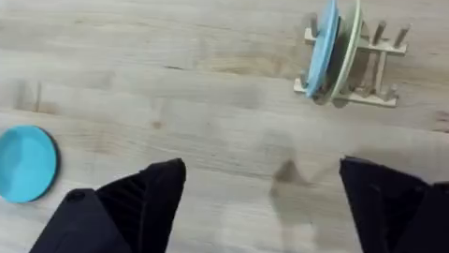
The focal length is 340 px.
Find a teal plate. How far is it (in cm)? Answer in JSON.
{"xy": [21, 162], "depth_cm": 51.6}
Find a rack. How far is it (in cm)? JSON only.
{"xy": [359, 67], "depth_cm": 44.1}
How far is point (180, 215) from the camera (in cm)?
46.8
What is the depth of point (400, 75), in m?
0.434
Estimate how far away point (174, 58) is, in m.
0.491
